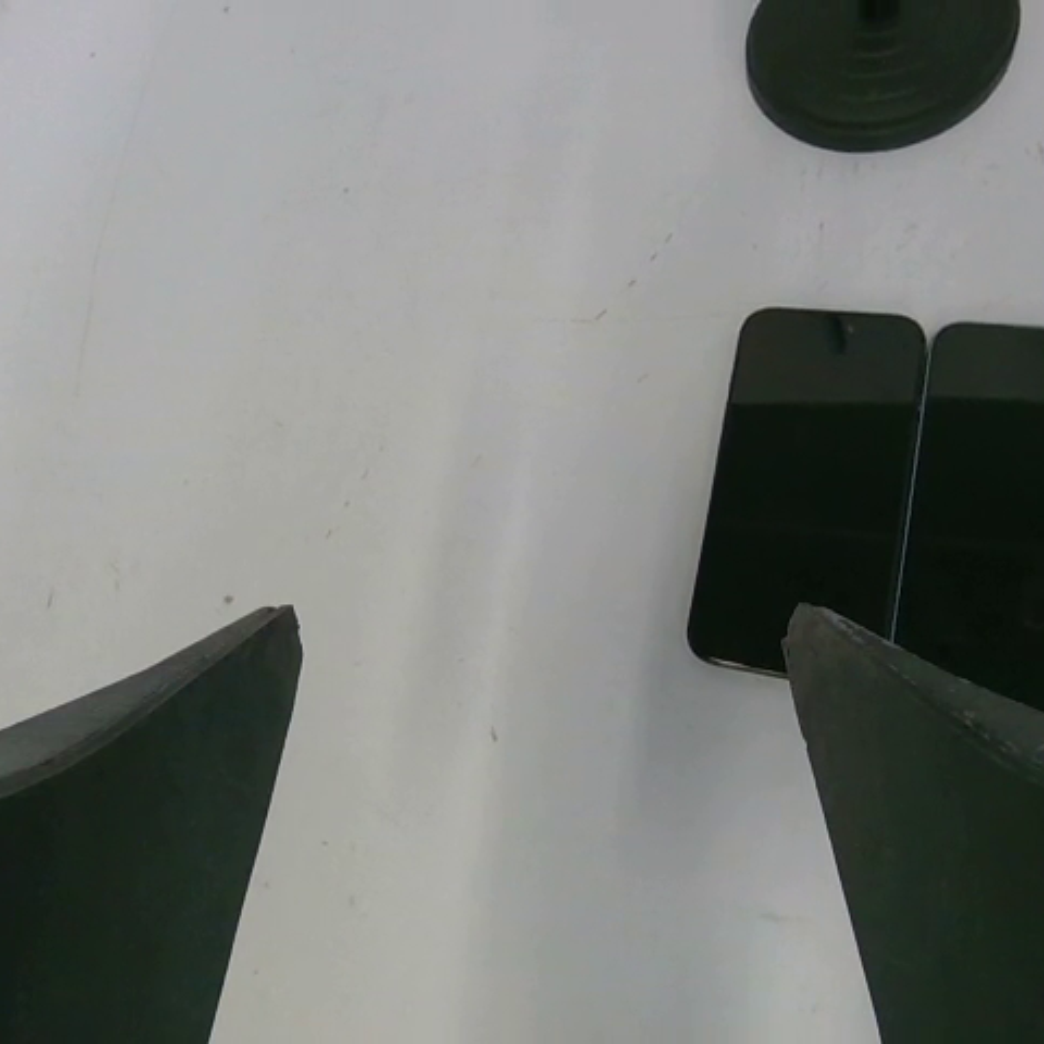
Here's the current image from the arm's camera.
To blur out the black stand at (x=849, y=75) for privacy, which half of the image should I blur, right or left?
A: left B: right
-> B
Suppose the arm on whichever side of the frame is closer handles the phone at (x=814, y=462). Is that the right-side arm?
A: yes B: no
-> A
